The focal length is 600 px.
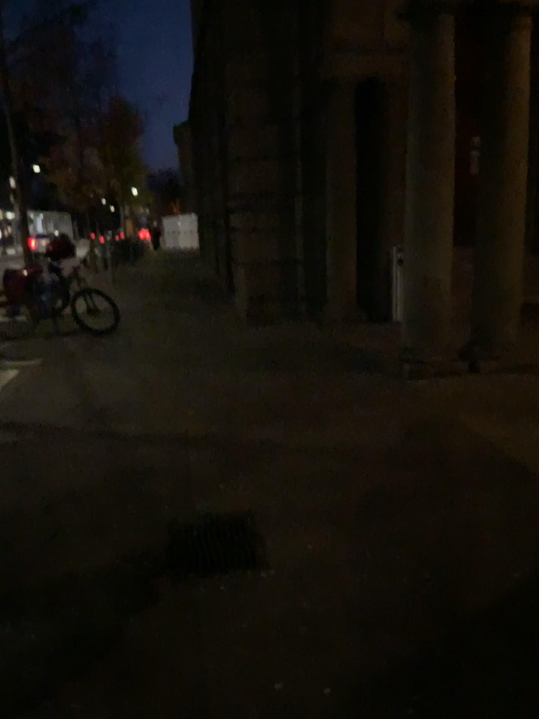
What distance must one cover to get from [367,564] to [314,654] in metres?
0.62

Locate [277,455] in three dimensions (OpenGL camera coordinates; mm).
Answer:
(62, -672, -3914)

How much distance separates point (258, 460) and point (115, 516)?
102 centimetres

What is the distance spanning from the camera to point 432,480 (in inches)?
134

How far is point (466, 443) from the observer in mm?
3877

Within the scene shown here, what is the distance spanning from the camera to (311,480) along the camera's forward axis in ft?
11.6

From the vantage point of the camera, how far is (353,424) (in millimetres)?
4375

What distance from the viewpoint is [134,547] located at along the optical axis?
289 centimetres

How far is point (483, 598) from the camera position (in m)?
2.36

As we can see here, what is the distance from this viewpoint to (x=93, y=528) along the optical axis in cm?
306

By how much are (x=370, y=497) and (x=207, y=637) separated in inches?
52.6

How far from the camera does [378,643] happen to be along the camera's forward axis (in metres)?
2.15

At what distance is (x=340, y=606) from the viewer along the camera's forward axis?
2373 mm

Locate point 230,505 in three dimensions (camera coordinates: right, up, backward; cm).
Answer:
(-21, -85, -332)

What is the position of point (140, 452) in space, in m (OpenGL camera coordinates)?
(-0.85, -0.67, -4.01)
